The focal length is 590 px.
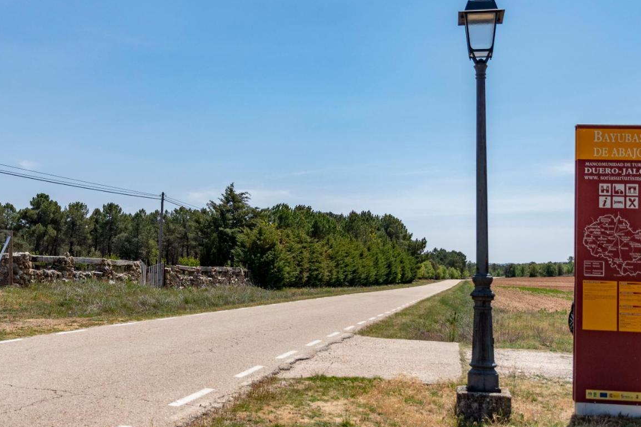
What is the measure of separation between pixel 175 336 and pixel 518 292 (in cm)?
5533

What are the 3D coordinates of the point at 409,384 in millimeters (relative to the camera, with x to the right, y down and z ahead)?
(1227, 2382, 8174)

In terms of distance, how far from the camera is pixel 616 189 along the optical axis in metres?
6.76

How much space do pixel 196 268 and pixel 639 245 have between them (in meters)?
25.9

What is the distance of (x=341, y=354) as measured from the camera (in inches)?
439

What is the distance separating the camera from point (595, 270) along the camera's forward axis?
22.1 feet

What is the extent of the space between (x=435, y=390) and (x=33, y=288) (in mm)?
16239

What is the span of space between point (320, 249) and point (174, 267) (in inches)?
972

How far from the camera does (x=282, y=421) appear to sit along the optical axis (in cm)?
603

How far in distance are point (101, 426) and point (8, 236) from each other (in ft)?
55.8

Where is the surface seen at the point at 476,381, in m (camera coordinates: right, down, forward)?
(1.71, 1.83, 6.46)

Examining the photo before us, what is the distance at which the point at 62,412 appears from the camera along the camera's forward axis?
19.3 ft

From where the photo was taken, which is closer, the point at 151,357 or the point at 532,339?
the point at 151,357

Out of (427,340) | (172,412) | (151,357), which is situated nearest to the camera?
(172,412)

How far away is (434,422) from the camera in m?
6.23

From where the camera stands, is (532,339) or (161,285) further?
(161,285)

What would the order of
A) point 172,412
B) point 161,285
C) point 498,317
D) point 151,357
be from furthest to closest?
point 161,285
point 498,317
point 151,357
point 172,412

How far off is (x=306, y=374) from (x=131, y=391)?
2.81 m

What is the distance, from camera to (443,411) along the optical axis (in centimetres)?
674

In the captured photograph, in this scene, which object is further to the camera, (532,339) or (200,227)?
(200,227)

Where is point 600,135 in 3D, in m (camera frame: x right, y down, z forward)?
(3.23, -0.91, 6.84)

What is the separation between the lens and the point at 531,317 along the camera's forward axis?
23.8 metres

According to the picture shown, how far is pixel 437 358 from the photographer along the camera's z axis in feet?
36.0
